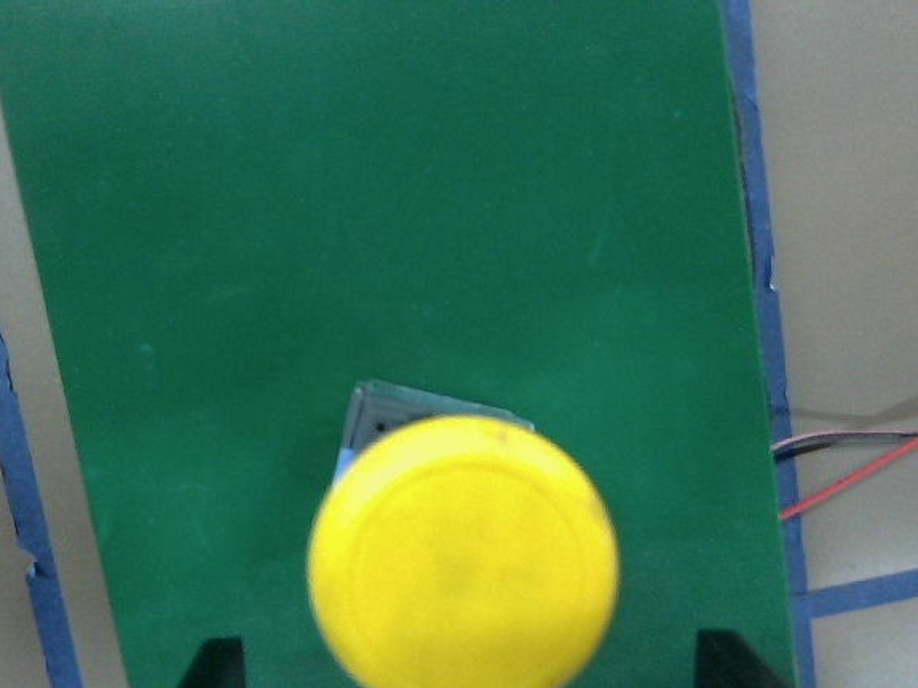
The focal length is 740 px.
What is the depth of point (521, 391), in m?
0.162
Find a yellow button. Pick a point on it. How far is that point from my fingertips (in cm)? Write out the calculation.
Where the fingertips would meet: pixel (464, 650), depth: about 16.0 cm
Yellow button: pixel (462, 549), depth: about 12.8 cm
Forward = object depth - fingertip depth = 12.8 - 16.0 = -3.2 cm
Right of the fingertips: about -0.3 cm
Down from the fingertips: about -2.9 cm
Distance = sqrt(forward^2 + right^2 + down^2) = sqrt((-3.2)^2 + (-0.3)^2 + (-2.9)^2) = 4.3 cm
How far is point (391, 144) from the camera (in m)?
0.155
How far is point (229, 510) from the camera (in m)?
0.160
